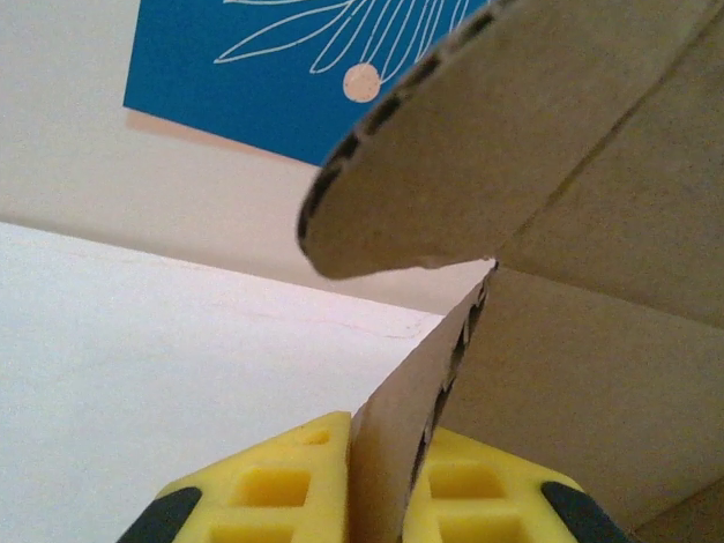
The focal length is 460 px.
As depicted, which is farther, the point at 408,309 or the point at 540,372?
the point at 408,309

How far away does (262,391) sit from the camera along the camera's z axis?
1.107ft

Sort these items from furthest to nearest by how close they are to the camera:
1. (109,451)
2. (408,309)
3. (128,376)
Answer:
1. (408,309)
2. (128,376)
3. (109,451)

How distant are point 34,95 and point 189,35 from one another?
0.13 m

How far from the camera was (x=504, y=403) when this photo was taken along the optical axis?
0.14 meters

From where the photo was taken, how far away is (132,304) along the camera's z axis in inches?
14.26

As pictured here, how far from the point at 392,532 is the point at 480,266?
53.9 cm

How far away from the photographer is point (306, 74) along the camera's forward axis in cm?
40.4

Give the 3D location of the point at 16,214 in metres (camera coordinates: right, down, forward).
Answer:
(-0.305, -0.050, 0.398)

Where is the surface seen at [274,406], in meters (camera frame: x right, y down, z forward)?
(-0.063, 0.097, 0.328)

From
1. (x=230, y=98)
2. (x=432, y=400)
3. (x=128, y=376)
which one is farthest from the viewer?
(x=230, y=98)

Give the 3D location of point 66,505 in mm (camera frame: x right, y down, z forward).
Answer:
(-143, 113, 219)

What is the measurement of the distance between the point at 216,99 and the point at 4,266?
0.696 ft

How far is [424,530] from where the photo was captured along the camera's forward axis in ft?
0.18

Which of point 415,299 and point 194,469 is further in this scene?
point 415,299

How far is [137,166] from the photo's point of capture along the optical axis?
1.327 feet

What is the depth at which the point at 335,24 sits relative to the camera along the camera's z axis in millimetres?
390

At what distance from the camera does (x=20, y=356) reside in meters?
0.28

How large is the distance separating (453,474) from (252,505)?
3.1cm

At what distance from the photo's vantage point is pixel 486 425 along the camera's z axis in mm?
141

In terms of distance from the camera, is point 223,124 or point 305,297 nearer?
point 223,124

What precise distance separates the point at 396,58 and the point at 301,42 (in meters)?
0.09

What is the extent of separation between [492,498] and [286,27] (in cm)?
40.4
